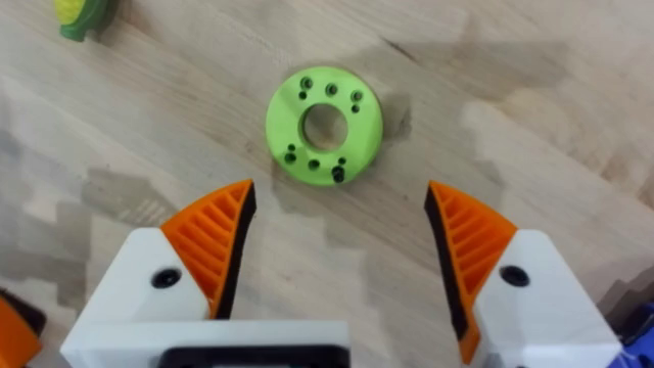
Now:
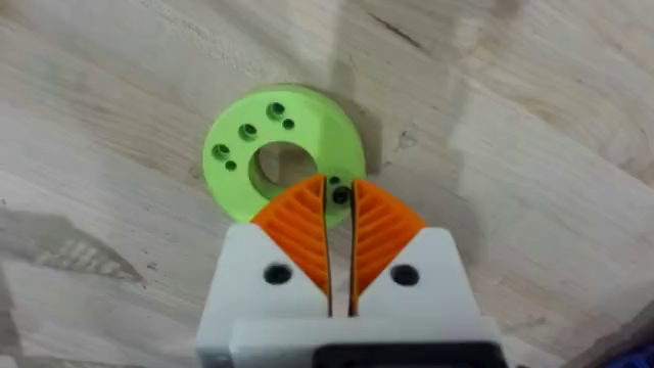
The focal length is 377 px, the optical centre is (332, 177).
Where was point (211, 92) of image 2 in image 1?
[268, 87]
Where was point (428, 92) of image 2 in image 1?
[419, 90]
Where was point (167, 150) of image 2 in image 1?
[232, 129]
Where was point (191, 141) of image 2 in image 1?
[250, 122]
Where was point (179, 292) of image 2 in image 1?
hidden
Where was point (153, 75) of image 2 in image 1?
[229, 73]
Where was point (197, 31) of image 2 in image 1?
[264, 44]
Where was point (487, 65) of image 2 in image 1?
[459, 73]
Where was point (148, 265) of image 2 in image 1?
hidden
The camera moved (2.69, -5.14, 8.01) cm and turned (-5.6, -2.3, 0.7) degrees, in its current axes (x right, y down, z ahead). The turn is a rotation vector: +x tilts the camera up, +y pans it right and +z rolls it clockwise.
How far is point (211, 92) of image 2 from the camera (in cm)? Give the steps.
In image 1: (268, 87)
Lens distortion: small
Corrected for the turn = (268, 87) rotated by (5.6, 2.3, -0.7) degrees = (281, 48)
Parallax in x = 281 - 211 = 70 px
Pixels from centre = 281 - 332 = -51 px
Depth = (focal length · move right - pixels from centre · move ahead) / parallax = (377 · 2.69 - (-51) · 8.01) / 70 = (1014.13 - (-408.51)) / 70 = 1422.64 / 70 = 20.3 cm
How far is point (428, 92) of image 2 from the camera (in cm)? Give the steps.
In image 1: (419, 90)
Lens distortion: small
Corrected for the turn = (419, 90) rotated by (5.6, 2.3, -0.7) degrees = (436, 48)
Parallax in y = 48 - 92 = -44 px
Pixels from centre = 48 - 177 = -129 px
Depth = (focal length · move down - pixels from centre · move ahead) / parallax = (377 · (-5.14) - (-129) · 8.01) / (-44) = (-1937.78 - (-1033.29)) / (-44) = -904.49 / (-44) = 20.6 cm
